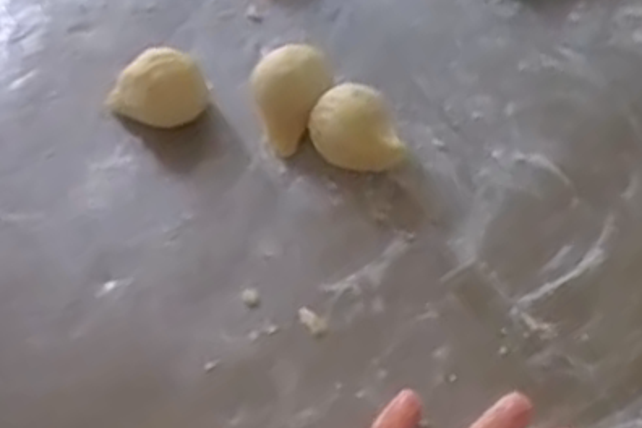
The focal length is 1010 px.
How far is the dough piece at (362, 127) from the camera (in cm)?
51.0
